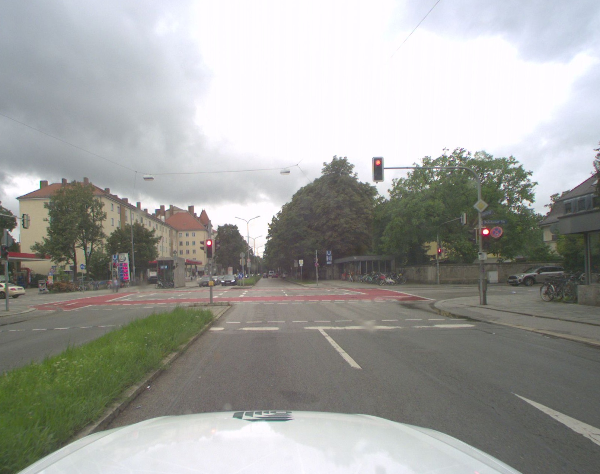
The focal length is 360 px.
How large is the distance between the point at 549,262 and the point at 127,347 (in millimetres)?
40256

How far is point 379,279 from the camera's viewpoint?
3710 cm

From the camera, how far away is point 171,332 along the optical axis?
681 cm

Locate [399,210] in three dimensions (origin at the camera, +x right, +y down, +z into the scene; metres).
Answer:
(8.87, -2.28, 35.06)

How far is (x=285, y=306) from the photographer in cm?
1626

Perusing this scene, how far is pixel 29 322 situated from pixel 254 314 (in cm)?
863

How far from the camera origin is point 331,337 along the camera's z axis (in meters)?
8.27

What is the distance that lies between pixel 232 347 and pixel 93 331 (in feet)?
17.4

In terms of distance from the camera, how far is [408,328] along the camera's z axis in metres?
9.63

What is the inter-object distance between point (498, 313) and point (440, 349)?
665 centimetres

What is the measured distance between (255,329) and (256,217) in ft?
161

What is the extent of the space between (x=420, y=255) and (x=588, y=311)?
1146 inches

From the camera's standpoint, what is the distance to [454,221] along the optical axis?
3566cm

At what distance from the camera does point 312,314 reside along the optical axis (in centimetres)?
1288

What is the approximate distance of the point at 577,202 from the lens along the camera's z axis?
5143 centimetres

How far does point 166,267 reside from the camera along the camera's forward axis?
142ft

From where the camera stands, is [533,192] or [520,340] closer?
[520,340]

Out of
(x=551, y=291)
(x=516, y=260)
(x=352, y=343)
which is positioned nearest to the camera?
(x=352, y=343)

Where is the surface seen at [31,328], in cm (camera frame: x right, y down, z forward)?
(-881, 292, 1061)

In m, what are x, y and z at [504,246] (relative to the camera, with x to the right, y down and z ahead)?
(18.55, 1.07, 35.98)

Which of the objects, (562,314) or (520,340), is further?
(562,314)

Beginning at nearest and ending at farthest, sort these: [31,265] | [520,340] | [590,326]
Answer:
[520,340] < [590,326] < [31,265]

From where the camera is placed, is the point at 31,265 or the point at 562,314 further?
the point at 31,265
